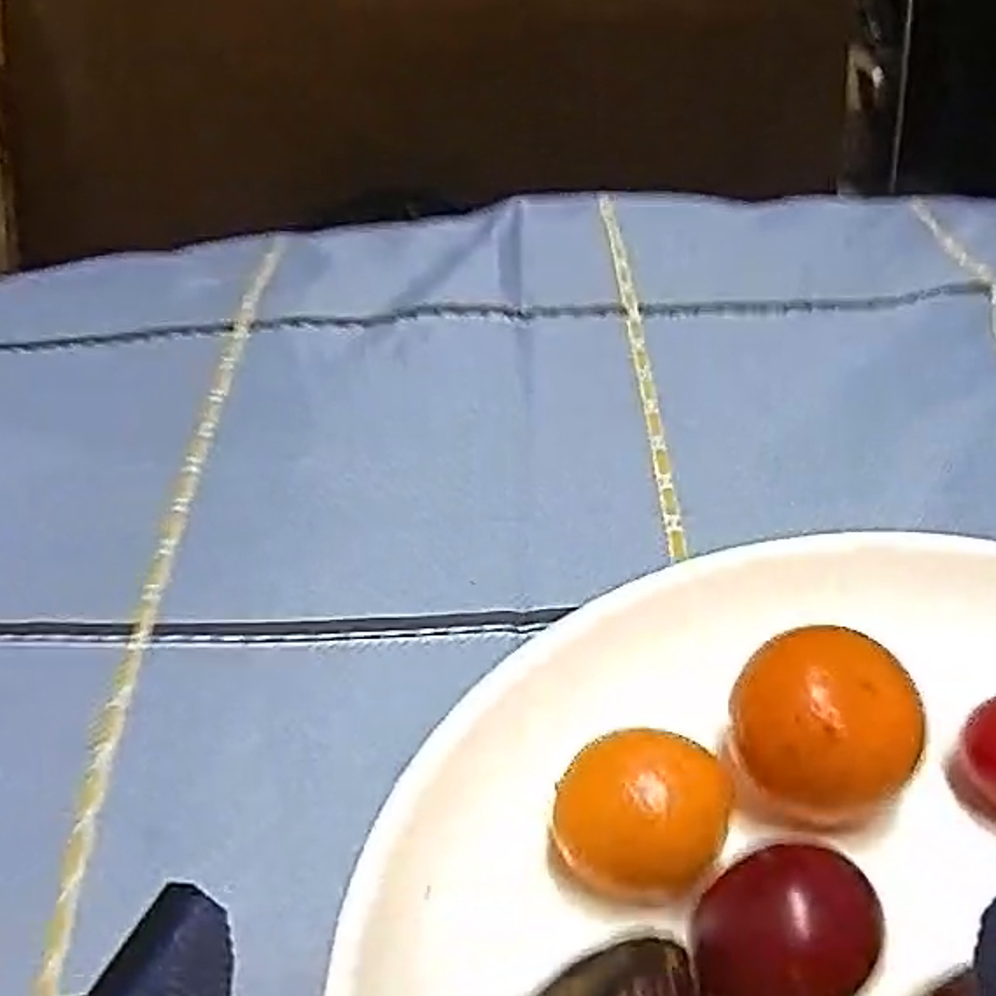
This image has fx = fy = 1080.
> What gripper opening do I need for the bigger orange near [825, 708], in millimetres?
~43 mm
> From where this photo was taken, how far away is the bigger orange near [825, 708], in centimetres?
~22.1 cm
